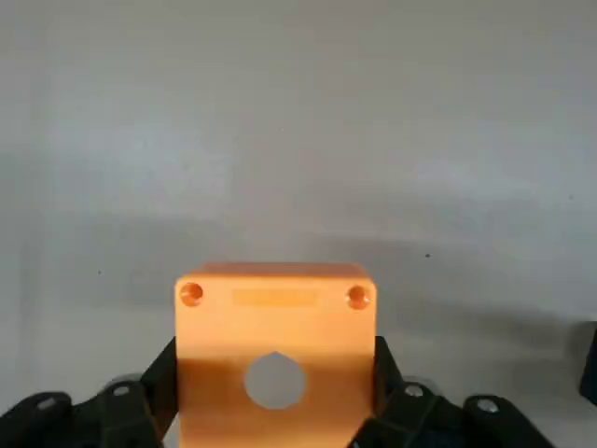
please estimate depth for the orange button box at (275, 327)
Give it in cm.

About 12.4 centimeters

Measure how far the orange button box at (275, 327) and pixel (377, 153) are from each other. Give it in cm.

About 23.2 centimeters

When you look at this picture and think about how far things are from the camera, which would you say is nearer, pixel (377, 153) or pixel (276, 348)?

Pixel (276, 348)

